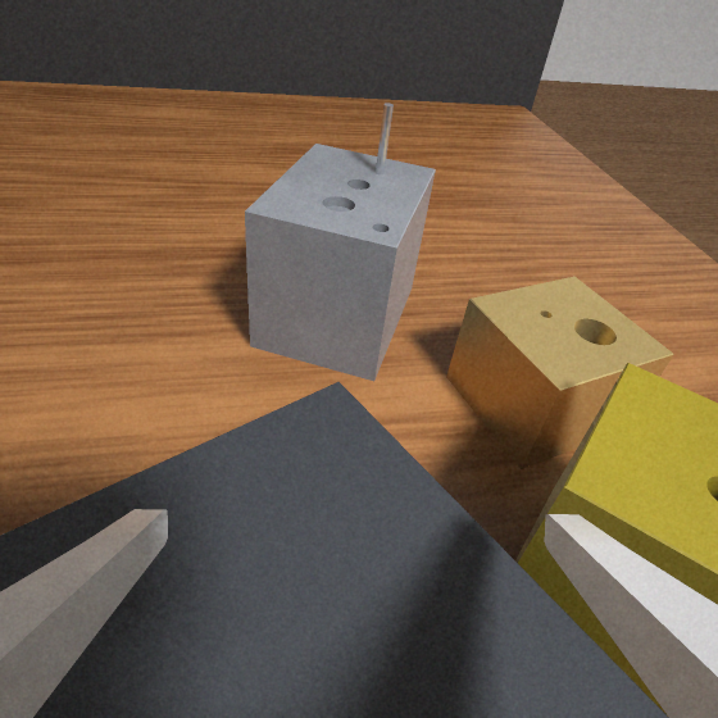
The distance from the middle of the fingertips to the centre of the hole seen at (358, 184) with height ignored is 18.2 cm.
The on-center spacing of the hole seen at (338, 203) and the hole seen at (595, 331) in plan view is 12.1 cm.
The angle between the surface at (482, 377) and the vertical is 0°.
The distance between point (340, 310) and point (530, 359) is 8.5 cm.
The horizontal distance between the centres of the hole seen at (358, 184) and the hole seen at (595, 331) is 12.3 cm.
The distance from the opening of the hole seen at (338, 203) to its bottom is 0.5 cm.
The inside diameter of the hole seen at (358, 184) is 1.1 cm.
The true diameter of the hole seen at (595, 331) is 1.8 cm.
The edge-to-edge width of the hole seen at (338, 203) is 1.5 cm.
